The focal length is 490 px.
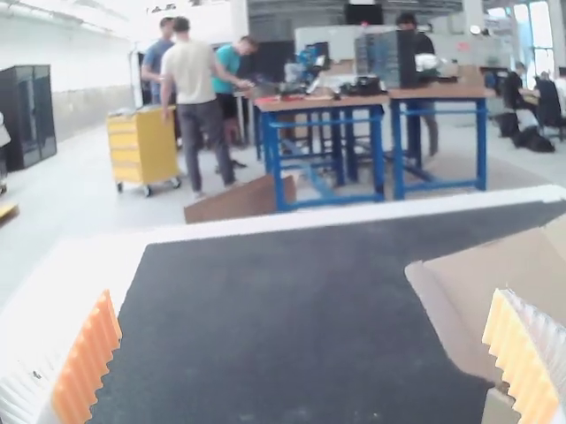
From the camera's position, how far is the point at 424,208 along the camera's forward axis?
1.085 m

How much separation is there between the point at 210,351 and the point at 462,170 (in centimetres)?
406.3

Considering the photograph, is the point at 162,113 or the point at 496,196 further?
the point at 162,113

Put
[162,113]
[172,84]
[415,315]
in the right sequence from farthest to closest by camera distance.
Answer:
[162,113] > [172,84] > [415,315]

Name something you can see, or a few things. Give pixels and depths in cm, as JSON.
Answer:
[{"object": "lid", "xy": [495, 274], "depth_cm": 39.8}]

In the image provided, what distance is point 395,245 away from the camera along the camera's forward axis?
2.862 ft

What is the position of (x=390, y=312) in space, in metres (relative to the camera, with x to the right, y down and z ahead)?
(0.114, 0.122, 0.636)

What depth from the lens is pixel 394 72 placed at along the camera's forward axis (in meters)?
3.022

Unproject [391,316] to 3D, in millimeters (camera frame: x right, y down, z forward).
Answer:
(113, 125, 622)

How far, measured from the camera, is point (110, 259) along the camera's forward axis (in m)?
0.895

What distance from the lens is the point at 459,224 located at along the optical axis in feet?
3.154

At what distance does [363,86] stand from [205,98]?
158.3 centimetres

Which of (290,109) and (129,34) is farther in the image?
(129,34)

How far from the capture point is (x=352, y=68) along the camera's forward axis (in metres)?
3.969

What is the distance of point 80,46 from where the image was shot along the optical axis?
729.7 centimetres

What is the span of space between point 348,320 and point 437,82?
2.905m

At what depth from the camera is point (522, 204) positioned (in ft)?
3.501

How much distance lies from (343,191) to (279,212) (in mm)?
915
